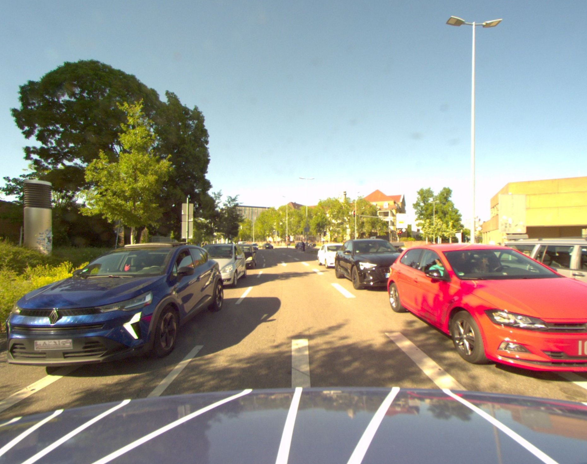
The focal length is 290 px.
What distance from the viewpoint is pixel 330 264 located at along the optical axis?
16.0 m

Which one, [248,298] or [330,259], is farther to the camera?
[330,259]

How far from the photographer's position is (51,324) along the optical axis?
3.14 m

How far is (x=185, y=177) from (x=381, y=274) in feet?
105

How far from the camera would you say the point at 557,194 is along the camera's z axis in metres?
28.2

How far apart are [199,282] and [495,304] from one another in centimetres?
480

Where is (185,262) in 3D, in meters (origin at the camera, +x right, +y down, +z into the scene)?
(-2.04, 0.58, 5.45)

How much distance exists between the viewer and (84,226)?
33.7 metres

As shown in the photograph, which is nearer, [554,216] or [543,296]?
[543,296]

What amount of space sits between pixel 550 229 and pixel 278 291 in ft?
118

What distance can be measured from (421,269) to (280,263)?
17.6 meters

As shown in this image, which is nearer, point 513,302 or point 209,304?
point 513,302

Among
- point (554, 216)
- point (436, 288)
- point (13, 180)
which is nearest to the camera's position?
point (436, 288)

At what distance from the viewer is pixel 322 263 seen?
58.3 ft

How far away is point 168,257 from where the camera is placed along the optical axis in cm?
500

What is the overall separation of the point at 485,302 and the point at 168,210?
2751 centimetres

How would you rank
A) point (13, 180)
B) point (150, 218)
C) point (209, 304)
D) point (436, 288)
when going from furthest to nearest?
point (13, 180) > point (150, 218) > point (209, 304) > point (436, 288)

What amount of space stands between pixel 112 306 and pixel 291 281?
9246 millimetres

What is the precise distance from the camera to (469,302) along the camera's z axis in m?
3.41

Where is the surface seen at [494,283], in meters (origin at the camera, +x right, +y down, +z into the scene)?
(3.42, 0.88, 4.78)

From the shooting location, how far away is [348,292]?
9182 mm

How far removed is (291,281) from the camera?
1210cm

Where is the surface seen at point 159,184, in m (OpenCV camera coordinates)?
(-4.57, -1.60, 9.92)
